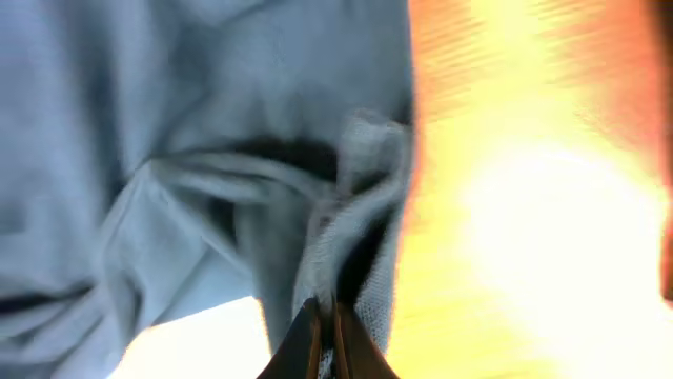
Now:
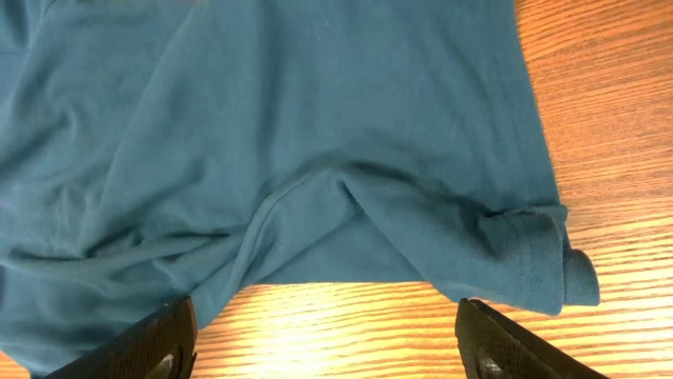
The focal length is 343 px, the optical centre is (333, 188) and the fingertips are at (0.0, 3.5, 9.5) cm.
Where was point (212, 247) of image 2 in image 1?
[76, 308]
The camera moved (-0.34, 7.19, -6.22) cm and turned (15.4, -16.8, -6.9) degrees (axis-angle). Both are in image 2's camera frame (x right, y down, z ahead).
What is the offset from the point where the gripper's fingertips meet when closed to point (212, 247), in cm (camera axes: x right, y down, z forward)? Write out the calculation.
Same point in image 1: (76, 308)
Lens distortion: small
Corrected for the turn = (76, 308) rotated by (-15.4, 16.8, 6.9) degrees = (172, 367)
Shift in y = 367 - 247 = 120 px
Pixels from centre = 367 - 188 = 179 px
Depth = (focal length * move down - pixels from centre * move ahead) / shift = (343 * 7.19 - 179 * (-6.22)) / 120 = (2466.17 - (-1113.38)) / 120 = 3579.55 / 120 = 29.8 cm
Right of the camera = (x - centre x) * depth / focal length = (212 - 333) * 29.8 / 343 = -10.5 cm
Down from the camera = (y - centre y) * depth / focal length = (247 - 188) * 29.8 / 343 = 5.1 cm
From the fingertips = (right, down, depth) - fingertips = (-10.5, 5.1, 29.8) - (0.0, 3.5, 9.5) = (-10.5, 1.6, 20.3) cm
Between the fingers? no
